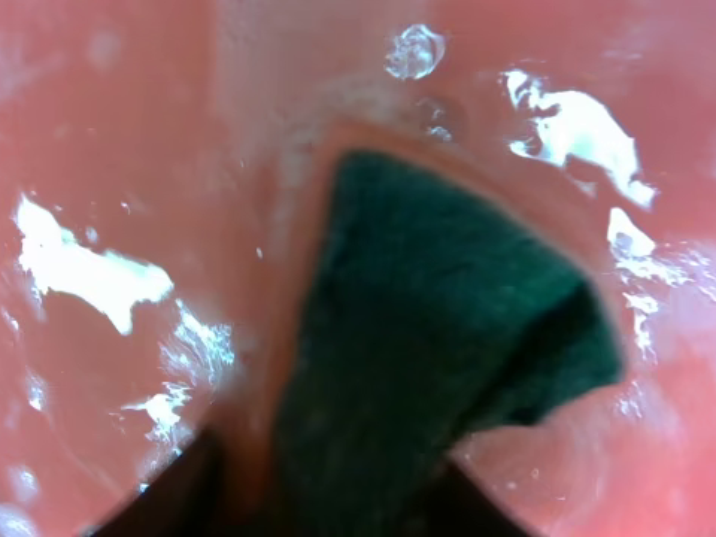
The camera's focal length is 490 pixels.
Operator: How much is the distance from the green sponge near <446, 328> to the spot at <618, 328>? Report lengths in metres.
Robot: Around 0.028 metres, point to point.
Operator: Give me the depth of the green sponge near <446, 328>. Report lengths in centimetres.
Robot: Depth: 7.9 centimetres.
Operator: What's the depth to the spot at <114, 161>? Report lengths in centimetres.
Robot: Around 6.8 centimetres.
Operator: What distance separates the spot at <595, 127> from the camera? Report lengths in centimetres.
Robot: That's 7.1 centimetres.
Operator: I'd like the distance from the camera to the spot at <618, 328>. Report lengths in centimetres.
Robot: Maybe 8.1 centimetres.
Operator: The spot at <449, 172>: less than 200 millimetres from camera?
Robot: Yes.
